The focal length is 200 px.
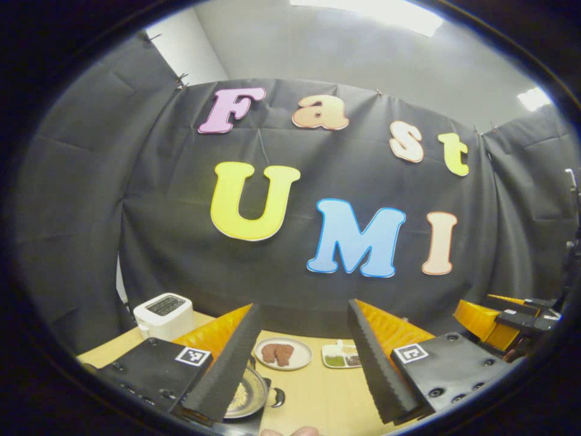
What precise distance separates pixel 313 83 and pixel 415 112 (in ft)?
2.061

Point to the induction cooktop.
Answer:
[242, 425]

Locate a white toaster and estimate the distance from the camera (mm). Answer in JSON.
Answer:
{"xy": [164, 315], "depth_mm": 468}

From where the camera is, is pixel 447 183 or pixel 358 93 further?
pixel 358 93

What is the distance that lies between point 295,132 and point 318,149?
0.150m

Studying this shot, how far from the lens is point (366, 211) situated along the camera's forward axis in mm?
765

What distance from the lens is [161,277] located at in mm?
770

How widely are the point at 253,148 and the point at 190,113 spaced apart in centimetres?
52.0

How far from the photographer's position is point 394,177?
2.528ft

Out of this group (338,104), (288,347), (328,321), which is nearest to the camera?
(288,347)

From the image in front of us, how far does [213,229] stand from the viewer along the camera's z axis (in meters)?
0.775

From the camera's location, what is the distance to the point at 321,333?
710mm

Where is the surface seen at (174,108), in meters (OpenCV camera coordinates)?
(-0.733, -0.778, 0.856)

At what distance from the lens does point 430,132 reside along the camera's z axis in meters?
0.774

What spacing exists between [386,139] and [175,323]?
48.94 inches

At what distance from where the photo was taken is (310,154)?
0.803m

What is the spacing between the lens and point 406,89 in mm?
1081

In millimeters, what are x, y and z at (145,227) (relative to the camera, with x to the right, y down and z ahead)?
(-730, 54, 772)

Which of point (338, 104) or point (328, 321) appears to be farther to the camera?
point (338, 104)
